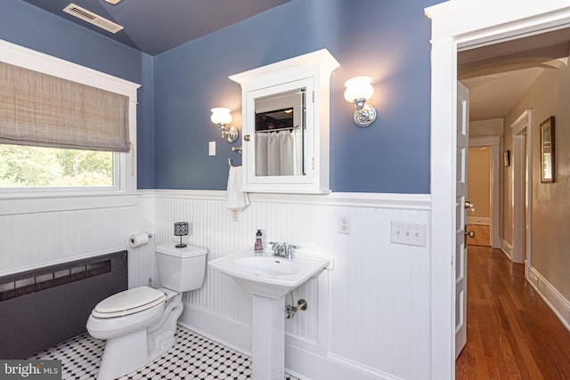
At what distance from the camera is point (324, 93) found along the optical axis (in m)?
1.69

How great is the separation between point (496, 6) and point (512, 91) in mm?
3263

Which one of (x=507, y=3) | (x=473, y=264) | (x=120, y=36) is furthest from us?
(x=473, y=264)

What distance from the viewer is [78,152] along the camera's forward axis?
2.27m

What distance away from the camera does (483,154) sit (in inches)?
310

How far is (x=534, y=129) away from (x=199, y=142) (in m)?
3.97

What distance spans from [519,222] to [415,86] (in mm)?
4179

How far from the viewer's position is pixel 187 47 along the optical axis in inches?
97.7

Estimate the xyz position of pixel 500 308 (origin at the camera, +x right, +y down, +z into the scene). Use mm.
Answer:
(2184, 1203, 2748)

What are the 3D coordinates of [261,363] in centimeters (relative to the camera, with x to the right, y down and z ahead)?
(-14, 103, 160)

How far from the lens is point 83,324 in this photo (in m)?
2.18

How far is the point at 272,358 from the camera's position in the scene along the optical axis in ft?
5.18

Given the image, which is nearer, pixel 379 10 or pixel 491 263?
pixel 379 10

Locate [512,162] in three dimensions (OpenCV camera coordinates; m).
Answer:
(3.71, -0.45, 4.41)

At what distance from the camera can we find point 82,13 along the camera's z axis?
201 cm

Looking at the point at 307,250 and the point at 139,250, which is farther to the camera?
the point at 139,250

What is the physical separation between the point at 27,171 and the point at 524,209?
5.94m

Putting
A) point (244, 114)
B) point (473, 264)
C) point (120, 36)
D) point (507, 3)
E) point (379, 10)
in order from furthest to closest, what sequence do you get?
point (473, 264)
point (120, 36)
point (244, 114)
point (379, 10)
point (507, 3)

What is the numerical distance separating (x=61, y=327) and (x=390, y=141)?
2.70 m

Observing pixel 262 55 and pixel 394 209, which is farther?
pixel 262 55

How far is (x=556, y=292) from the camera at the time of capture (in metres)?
2.65

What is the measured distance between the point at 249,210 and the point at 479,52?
6.31 feet

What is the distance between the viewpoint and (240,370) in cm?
189
